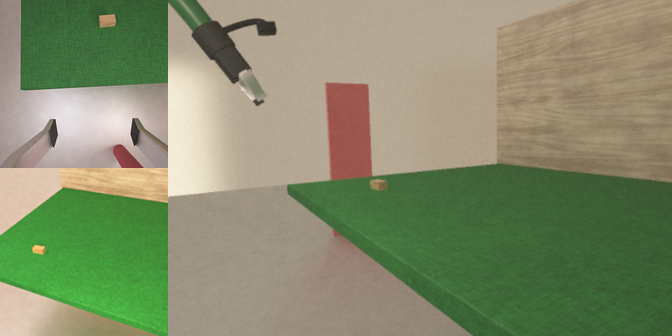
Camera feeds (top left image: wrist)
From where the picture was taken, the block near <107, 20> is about 39 cm away.
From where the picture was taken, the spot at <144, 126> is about 97 cm away.
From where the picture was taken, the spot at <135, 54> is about 40 cm away.
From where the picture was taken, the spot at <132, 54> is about 40 cm away.
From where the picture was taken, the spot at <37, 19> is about 41 cm away.
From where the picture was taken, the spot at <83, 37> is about 41 cm away.
